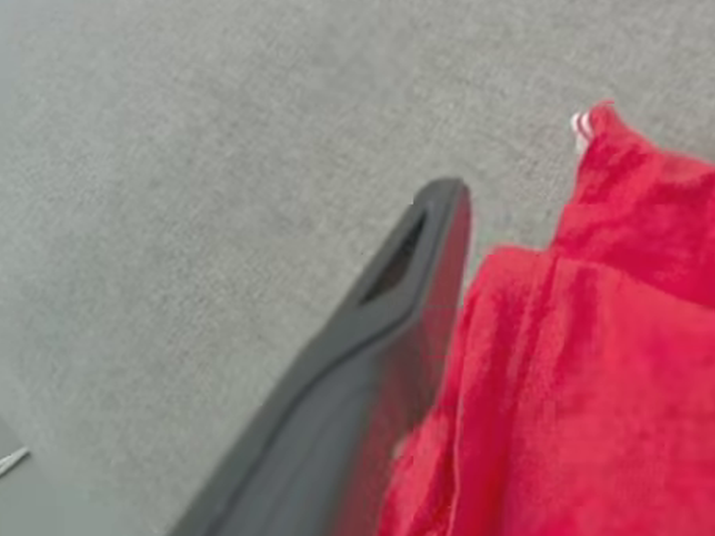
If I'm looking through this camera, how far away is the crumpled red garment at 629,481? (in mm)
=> 164 millimeters
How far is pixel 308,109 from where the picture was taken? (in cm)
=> 31.9 centimeters
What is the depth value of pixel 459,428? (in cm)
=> 18.2 centimeters
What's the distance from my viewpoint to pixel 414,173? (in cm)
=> 27.5 centimeters
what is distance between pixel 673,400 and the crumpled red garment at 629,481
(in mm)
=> 20 millimeters
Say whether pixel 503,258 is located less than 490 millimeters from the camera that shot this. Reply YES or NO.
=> YES
